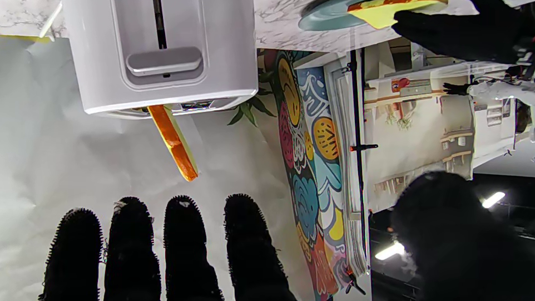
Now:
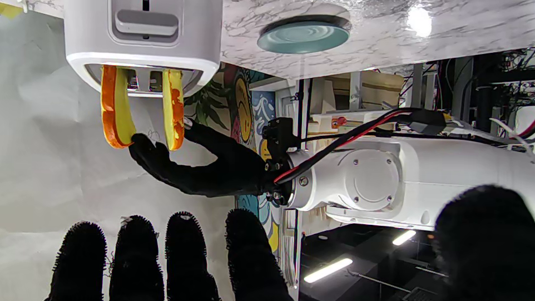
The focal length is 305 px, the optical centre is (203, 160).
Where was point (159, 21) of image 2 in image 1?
[178, 59]
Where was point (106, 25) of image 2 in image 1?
[119, 73]
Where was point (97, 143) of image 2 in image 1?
[143, 152]
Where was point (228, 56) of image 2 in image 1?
[266, 42]
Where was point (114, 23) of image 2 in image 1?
[128, 69]
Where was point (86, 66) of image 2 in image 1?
[109, 112]
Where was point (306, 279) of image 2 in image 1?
[378, 256]
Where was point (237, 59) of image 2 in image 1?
[277, 43]
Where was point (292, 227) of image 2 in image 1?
[358, 210]
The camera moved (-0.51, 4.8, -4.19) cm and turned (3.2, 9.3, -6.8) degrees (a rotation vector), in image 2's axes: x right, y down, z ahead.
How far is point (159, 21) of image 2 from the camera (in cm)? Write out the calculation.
Same point in image 1: (178, 59)
Lens distortion: small
Corrected for the turn = (178, 59) rotated by (-3.2, -9.3, 6.8) degrees = (139, 70)
Disparity in y = 70 − 21 = 49 px
Pixels from centre = 70 − 160 = -90 px
Depth = (focal length × move down − pixels from centre × move ahead) ÷ disparity = (305 × 4.8 − (-90) × (-4.19)) ÷ 49 = (1464 − 377.1) ÷ 49 = 1086.9 ÷ 49 = 22.2 cm
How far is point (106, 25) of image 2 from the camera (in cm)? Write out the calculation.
Same point in image 1: (119, 73)
Lens distortion: small
Corrected for the turn = (119, 73) rotated by (-3.2, -9.3, 6.8) degrees = (75, 74)
Disparity in y = 74 − 25 = 49 px
Pixels from centre = 74 − 160 = -86 px
Depth = (focal length × move down − pixels from centre × move ahead) ÷ disparity = (305 × 4.8 − (-86) × (-4.19)) ÷ 49 = (1464 − 360.34) ÷ 49 = 1103.66 ÷ 49 = 22.5 cm
